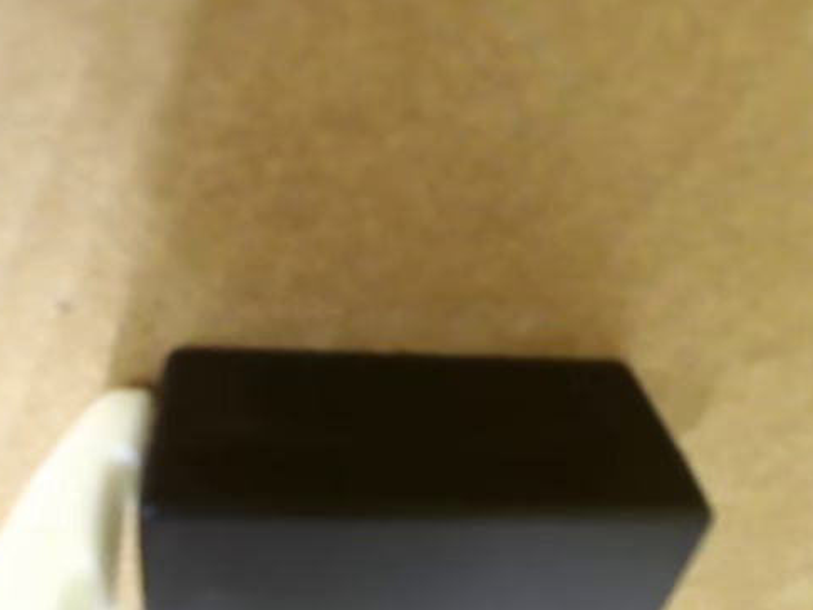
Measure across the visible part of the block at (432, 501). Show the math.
Real size ≈ 3.9 cm
Endpoints: (143, 501), (704, 501)
Size in pixels = 704 - 143 = 561 px
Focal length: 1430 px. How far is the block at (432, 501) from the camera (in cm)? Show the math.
Distance from the camera = focal length * real size / size in pixels = 1430 * 3.9 / 561 = 9.9 cm
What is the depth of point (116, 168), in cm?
9.7
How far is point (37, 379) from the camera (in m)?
0.108
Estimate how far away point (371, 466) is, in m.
0.098
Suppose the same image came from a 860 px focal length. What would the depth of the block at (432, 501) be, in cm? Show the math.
Distance from the camera = focal length * real size / size in pixels = 860 * 3.9 / 561 = 6.0 cm
